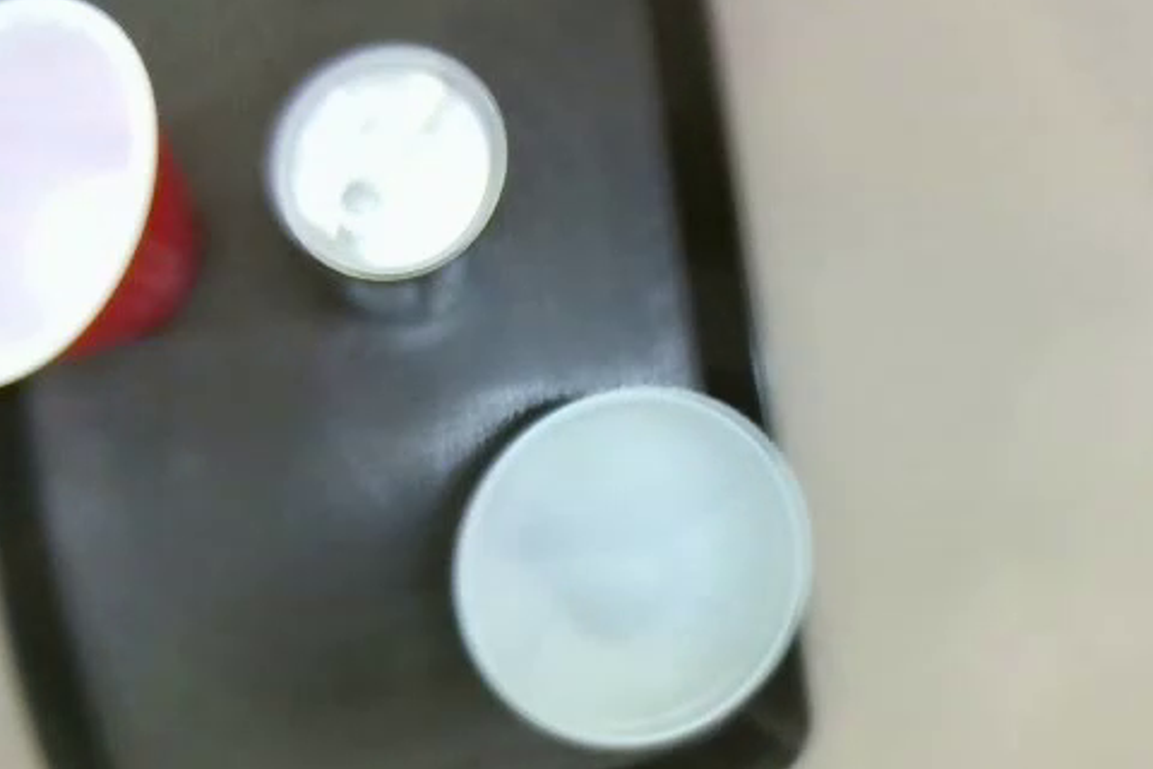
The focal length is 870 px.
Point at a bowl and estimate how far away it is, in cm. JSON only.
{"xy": [632, 565], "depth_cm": 31.1}
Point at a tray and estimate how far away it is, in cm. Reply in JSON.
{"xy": [231, 527], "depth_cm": 27.1}
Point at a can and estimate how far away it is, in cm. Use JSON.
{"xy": [387, 162], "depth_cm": 17.2}
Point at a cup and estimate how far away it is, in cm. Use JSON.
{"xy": [42, 181], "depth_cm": 15.3}
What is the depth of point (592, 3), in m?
0.290
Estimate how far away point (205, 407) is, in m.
0.264
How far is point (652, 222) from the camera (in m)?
0.308
